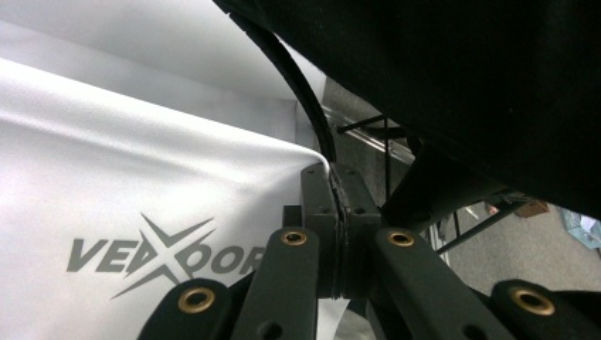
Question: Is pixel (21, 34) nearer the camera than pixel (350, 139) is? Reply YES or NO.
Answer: YES

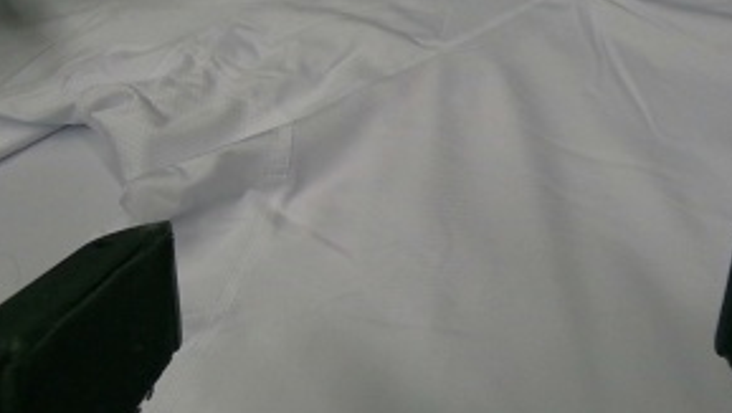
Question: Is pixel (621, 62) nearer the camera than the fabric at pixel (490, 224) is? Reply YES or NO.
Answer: NO

